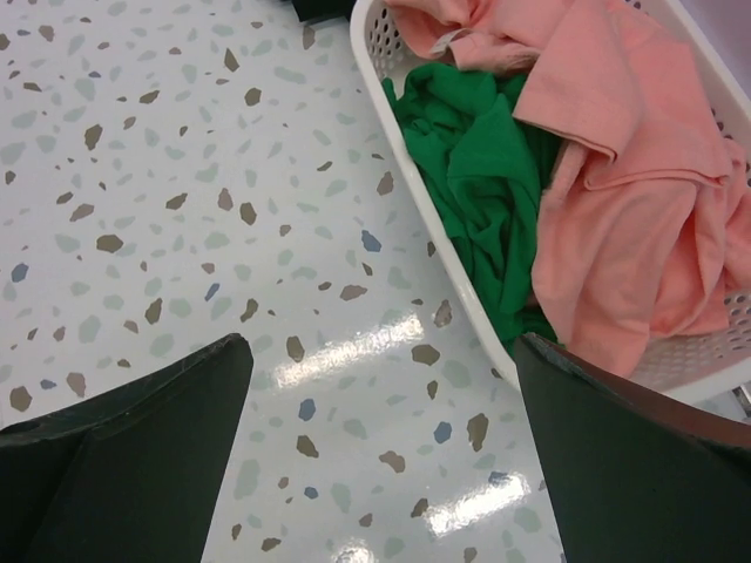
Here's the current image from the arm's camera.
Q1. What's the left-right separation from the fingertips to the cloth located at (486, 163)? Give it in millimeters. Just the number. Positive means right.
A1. 56

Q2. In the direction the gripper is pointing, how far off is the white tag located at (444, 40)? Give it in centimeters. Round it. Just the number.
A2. 28

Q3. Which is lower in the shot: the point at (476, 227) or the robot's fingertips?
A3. the robot's fingertips

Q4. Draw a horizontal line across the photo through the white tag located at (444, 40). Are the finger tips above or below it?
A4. below

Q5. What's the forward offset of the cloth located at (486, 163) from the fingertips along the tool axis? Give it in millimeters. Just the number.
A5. 128

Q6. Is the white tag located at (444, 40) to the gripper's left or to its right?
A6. right

